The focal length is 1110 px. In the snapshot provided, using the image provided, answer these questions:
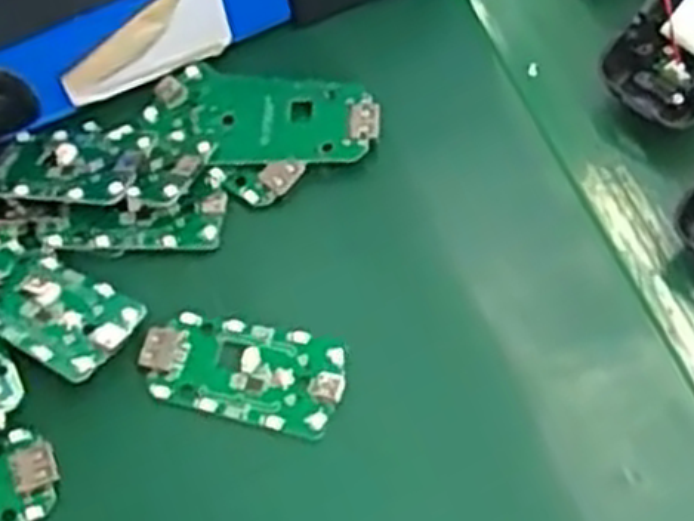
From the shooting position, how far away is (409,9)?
40.9cm

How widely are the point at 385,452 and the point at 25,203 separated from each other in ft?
0.47

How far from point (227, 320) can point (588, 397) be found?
117 mm

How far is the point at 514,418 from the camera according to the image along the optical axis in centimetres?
34.0

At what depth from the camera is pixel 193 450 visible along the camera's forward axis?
0.35 m

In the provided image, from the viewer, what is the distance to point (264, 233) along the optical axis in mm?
378

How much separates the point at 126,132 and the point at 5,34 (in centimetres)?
5.4

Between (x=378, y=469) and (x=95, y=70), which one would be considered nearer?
(x=378, y=469)

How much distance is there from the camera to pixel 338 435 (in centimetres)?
34.9

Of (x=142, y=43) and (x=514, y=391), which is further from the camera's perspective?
(x=142, y=43)

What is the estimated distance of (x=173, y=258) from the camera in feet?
1.24

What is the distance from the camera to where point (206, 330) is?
14.35 inches

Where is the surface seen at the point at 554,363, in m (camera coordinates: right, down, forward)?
(0.065, 0.032, 0.346)

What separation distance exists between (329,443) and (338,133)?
0.340 ft

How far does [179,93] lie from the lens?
0.40m

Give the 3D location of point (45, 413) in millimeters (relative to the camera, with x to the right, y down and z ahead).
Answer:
(-91, 46, 356)

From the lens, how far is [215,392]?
1.172 feet

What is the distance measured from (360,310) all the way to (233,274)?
0.149 feet

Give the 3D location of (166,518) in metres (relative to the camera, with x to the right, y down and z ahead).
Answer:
(-0.053, 0.077, 0.349)

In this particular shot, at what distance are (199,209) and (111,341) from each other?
55 millimetres

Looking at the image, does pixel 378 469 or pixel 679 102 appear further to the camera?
pixel 679 102
